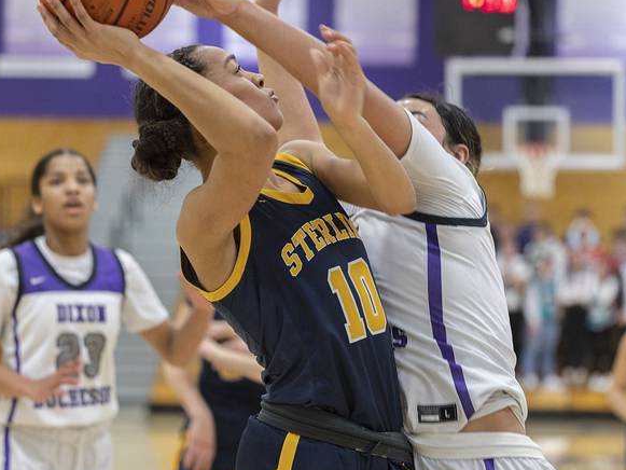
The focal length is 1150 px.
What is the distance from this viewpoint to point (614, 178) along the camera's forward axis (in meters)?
16.0

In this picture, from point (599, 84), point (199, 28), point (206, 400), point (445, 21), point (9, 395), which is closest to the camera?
point (9, 395)

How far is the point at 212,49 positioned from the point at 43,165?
186 cm

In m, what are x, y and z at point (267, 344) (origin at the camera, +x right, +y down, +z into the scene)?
(-0.11, 0.26, 2.69)

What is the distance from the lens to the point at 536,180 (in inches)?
512

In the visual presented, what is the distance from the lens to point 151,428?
1129 cm

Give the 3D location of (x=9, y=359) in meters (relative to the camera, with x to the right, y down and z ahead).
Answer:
(-1.09, 0.45, 4.18)

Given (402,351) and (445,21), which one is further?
(445,21)

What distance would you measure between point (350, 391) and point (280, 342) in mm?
198

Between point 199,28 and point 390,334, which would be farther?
point 199,28

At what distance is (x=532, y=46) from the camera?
14148 mm

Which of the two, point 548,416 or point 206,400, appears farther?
point 548,416

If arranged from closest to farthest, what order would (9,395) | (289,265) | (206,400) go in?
(289,265) < (9,395) < (206,400)

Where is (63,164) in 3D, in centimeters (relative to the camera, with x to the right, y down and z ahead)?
(-94, -26, 432)

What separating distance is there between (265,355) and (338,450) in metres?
0.29

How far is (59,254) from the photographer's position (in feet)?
14.1

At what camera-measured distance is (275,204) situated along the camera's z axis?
2736 mm

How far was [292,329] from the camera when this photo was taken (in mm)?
2638

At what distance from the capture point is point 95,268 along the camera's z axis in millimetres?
4334

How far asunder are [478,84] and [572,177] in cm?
377

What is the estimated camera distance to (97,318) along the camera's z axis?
4.25 m

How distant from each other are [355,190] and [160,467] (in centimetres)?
671

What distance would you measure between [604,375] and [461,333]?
996 centimetres
